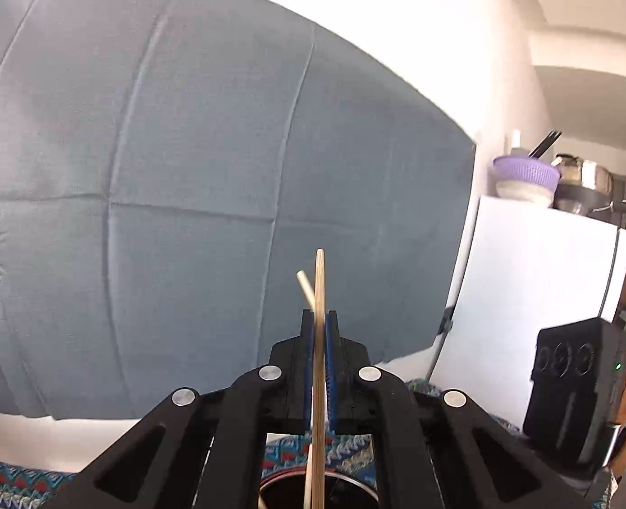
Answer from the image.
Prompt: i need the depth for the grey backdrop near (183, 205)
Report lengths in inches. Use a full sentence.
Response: The image puts the grey backdrop near (183, 205) at a depth of 11.1in.

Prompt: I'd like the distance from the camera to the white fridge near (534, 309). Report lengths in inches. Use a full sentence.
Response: The depth of the white fridge near (534, 309) is 23.1in.

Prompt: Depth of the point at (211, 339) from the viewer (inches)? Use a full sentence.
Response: The image puts the point at (211, 339) at a depth of 13.5in.

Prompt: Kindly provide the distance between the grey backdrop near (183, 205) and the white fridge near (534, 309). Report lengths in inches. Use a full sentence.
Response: The 3D distance between the grey backdrop near (183, 205) and the white fridge near (534, 309) comes to 33.6in.

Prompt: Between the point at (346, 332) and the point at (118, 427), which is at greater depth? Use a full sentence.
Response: For the point at (346, 332) versus the point at (118, 427), the deeper object is the point at (346, 332).

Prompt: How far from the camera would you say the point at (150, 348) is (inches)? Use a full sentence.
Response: The distance between the lens and the point at (150, 348) is 11.5in.

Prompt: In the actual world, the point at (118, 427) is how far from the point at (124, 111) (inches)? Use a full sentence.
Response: distance from the point at (118, 427) to the point at (124, 111) is roughly 16.7in

